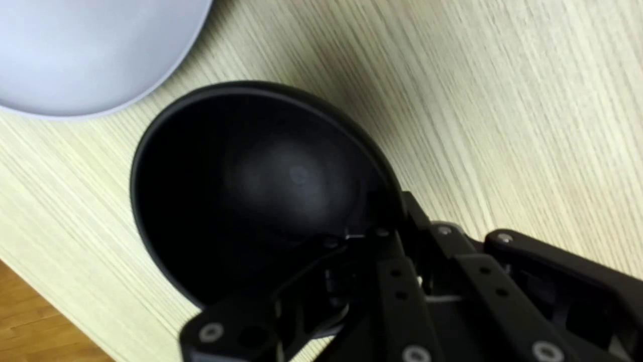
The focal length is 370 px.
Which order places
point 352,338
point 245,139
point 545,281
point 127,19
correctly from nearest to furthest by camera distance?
1. point 352,338
2. point 545,281
3. point 245,139
4. point 127,19

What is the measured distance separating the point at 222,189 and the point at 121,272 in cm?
19.3

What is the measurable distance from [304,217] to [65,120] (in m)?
0.167

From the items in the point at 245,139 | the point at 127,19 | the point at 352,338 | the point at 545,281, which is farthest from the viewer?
the point at 127,19

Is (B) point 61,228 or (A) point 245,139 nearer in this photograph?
(A) point 245,139

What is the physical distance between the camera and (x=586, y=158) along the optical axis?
0.208 meters

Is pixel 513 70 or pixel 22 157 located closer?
pixel 513 70

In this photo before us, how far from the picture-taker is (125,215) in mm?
289

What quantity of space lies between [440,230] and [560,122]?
12.4cm

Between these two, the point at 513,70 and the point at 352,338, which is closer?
the point at 352,338

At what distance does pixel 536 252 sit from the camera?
11.5 cm

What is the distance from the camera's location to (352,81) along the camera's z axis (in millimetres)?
210

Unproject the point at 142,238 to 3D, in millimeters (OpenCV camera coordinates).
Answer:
(-79, 25, 162)

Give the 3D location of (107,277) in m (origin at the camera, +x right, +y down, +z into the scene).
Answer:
(-0.190, 0.085, 0.325)

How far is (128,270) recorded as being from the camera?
31.6 centimetres

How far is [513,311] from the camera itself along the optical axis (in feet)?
0.276

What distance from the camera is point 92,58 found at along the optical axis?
8.91 inches

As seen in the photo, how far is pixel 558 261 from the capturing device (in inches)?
4.34

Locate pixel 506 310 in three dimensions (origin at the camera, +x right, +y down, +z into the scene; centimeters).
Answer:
(4.2, 3.0, 8.4)

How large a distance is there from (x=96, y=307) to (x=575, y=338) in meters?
0.386

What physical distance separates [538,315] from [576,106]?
16.0cm

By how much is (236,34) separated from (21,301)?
197.2cm

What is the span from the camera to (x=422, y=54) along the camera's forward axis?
197mm
